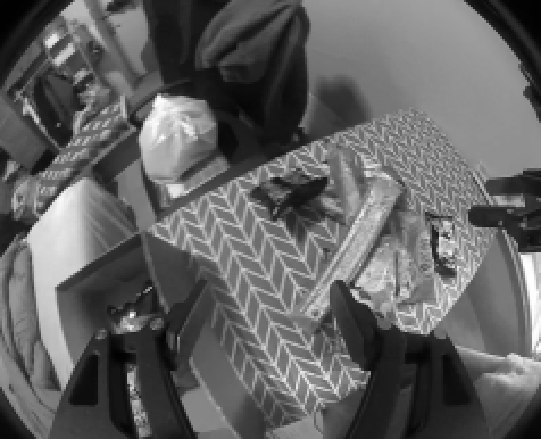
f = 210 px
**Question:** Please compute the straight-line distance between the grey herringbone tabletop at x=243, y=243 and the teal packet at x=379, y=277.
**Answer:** My estimate is 19.0 centimeters.

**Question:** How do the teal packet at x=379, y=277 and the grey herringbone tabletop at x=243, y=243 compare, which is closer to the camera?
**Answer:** Should be the teal packet.

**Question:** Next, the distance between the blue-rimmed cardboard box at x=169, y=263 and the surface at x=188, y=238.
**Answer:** About 8.3 centimeters apart.

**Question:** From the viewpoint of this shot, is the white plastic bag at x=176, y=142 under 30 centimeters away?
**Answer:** no

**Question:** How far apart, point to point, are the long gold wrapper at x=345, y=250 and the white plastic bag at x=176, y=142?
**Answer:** Best guess: 49.2 centimeters.

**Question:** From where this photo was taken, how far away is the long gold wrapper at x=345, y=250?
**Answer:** The depth is 21.7 centimeters.

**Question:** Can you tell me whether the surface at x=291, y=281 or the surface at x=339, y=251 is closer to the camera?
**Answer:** Going with the surface at x=339, y=251.

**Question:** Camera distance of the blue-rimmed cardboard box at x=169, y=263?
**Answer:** 23.1 centimeters.

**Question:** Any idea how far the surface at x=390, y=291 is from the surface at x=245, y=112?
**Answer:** Roughly 63.8 centimeters.

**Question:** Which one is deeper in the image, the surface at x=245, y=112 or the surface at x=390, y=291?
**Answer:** That would be the surface at x=245, y=112.

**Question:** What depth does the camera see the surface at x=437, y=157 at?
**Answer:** It's roughly 33.2 centimeters from the lens.

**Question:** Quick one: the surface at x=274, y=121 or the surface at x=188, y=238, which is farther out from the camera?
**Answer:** The surface at x=274, y=121 is more distant.

